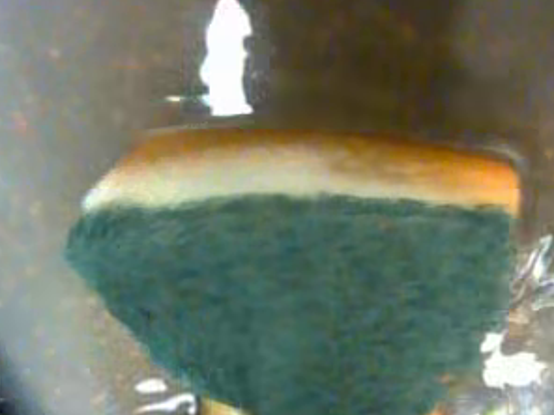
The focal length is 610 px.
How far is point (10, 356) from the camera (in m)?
0.108
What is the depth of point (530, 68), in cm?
8.4
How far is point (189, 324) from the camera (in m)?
0.078
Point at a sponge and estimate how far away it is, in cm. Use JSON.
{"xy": [294, 253], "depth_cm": 7.4}
